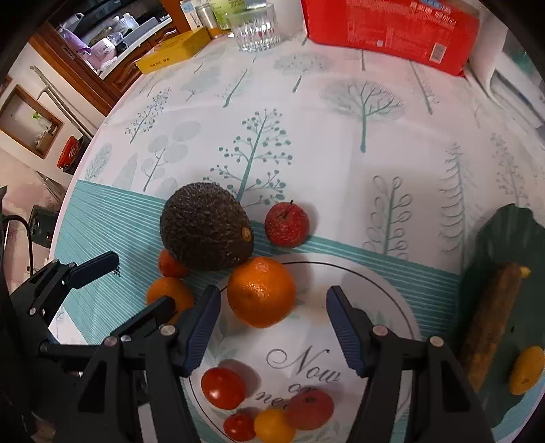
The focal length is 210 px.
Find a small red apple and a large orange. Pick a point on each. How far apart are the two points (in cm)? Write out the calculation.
Small red apple: at (287, 224), depth ~ 13.7 cm
Large orange: at (260, 291), depth ~ 11.7 cm
Offset across the image ~ 4.3 cm
Depth offset = 13.7 - 11.7 = 2.0 cm
Distance = sqrt(offset across the image**2 + depth offset**2) = sqrt(4.3**2 + 2.0**2) = 4.7 cm
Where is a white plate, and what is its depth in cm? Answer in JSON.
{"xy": [374, 306], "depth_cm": 13.4}
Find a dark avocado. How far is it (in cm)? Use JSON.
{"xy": [206, 226], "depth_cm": 11.7}
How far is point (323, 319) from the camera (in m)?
0.139
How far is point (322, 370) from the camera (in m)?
0.129
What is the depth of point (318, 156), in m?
0.173
